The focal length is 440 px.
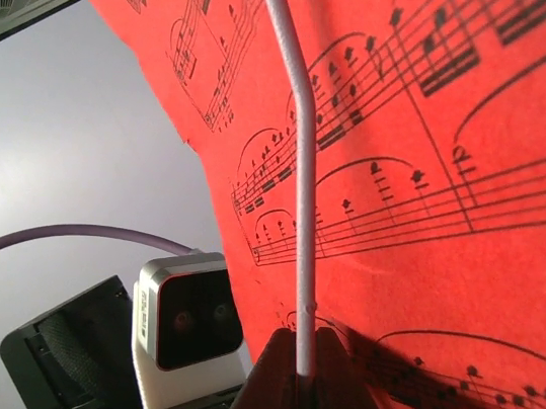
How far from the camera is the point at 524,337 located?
0.059 meters

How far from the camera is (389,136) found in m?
0.069

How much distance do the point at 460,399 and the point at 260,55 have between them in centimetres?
7.8

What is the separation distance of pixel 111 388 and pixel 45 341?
0.147 ft

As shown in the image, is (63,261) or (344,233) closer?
(344,233)

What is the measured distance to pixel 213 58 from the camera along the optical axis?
0.118 m

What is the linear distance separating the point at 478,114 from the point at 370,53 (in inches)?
0.79

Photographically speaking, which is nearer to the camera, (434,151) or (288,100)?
(434,151)

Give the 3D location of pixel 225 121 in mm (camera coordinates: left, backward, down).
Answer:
(13, -126, -24)

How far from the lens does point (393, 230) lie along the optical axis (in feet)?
0.246

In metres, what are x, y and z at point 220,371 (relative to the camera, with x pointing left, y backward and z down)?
(0.023, -0.197, 0.075)

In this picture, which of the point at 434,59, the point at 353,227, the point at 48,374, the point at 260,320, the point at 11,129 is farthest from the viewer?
the point at 11,129

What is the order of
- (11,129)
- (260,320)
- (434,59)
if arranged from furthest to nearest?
(11,129) → (260,320) → (434,59)

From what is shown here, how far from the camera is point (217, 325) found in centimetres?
18.9

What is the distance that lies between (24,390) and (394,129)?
0.874 feet

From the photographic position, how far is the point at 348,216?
0.279ft

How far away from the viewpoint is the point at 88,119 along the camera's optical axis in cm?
56.9

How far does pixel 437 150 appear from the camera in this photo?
6.2 cm

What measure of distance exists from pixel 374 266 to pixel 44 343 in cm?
22.5

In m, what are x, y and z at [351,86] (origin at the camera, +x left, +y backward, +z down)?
(-0.013, -0.072, -0.020)

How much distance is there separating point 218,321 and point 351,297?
109 millimetres

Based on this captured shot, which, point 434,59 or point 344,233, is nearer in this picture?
point 434,59

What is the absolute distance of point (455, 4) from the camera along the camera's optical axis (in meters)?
0.053
